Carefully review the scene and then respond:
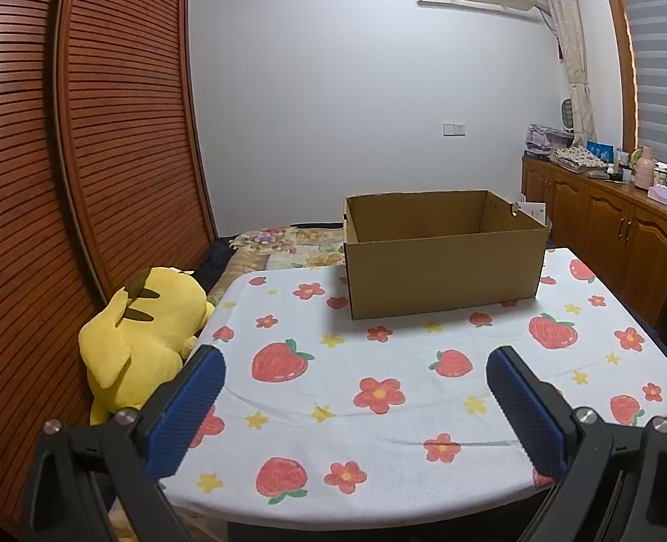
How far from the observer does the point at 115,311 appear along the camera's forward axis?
0.591 metres

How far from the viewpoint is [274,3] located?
157.1cm

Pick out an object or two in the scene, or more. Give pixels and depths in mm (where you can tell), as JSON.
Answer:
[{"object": "slatted wooden wardrobe", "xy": [55, 175]}, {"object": "yellow plush toy", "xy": [142, 328], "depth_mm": 602}, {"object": "open brown cardboard box", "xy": [444, 272], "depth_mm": 413}, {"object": "white strawberry-and-flower cloth", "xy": [386, 409], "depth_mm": 306}]

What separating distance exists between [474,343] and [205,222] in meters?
1.207

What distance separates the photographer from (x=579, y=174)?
1.364m

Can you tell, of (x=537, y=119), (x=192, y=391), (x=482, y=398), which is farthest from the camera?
(x=537, y=119)

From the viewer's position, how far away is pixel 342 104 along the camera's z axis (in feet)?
6.355

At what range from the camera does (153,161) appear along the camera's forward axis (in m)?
0.878

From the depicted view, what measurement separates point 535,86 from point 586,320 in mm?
2351

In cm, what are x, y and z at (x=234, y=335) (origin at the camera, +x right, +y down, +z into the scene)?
(-15.0, 9.8, 45.0)

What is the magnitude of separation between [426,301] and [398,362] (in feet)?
0.365

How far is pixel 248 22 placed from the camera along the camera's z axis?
1.639 metres

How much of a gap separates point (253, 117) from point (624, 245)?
245.1cm

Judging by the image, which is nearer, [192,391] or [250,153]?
[192,391]

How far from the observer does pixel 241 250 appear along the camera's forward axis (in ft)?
4.276

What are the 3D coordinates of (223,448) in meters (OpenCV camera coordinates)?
(-0.117, 0.185, 0.274)

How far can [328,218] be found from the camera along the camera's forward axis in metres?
2.338

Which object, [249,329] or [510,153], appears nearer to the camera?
[249,329]
